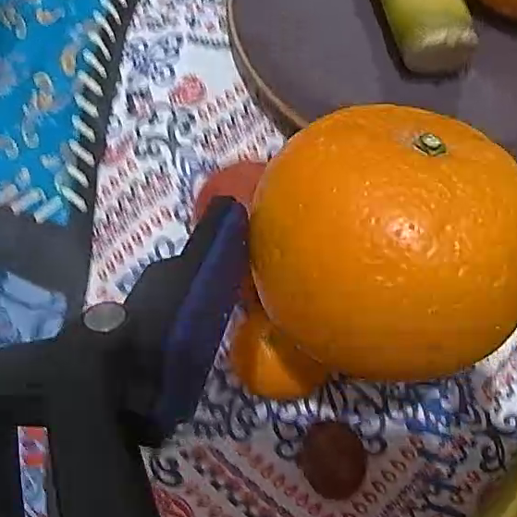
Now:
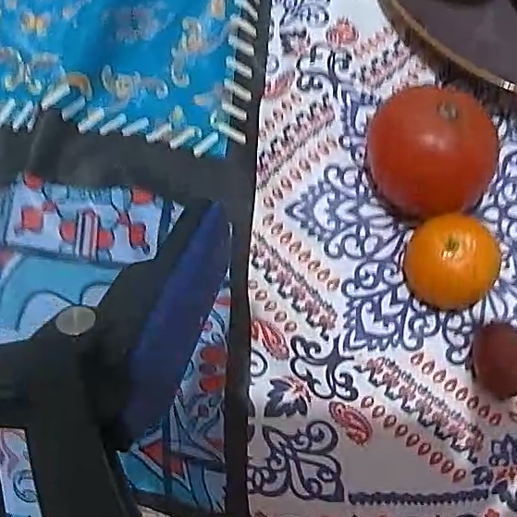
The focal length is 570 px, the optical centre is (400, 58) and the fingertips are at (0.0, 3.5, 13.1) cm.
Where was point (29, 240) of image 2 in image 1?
out of view
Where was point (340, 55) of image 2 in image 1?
[183, 117]
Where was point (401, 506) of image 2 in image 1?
out of view
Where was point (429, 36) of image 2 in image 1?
[274, 96]
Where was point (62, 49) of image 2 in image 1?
out of view
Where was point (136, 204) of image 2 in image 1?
out of view
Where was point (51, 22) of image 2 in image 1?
out of view
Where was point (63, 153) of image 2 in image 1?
out of view
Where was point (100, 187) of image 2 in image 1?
out of view
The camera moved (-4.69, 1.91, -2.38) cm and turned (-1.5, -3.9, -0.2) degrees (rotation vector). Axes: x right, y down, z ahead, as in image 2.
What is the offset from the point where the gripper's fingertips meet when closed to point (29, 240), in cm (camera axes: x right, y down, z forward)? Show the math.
In image 1: out of view, so can't triangulate
Depth ≈ 16.4 cm
Right of the camera ≈ -13.2 cm
Down from the camera ≈ 6.5 cm
From the fingertips = (right, down, depth) − fingertips = (-13.2, 6.5, 16.4) − (0.0, 3.5, 13.1) = (-13.2, 3.0, 3.3) cm
Would the fingertips close on that exact spot? no
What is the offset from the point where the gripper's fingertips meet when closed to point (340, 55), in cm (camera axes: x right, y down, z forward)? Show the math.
In image 1: (183, 117)
Lens distortion: too large to triangulate
Depth ≈ 24.7 cm
Right of the camera = (x − centre x) × depth ÷ focal length = (340 − 400) × 24.7 ÷ 570 = -2.6 cm
Down from the camera = (y − centre y) × depth ÷ focal length = (55 − 58) × 24.7 ÷ 570 = -0.1 cm
From the fingertips = (right, down, depth) − fingertips = (-2.6, -0.1, 24.7) − (0.0, 3.5, 13.1) = (-2.6, -3.6, 11.6) cm
Would the fingertips close on that exact spot? no
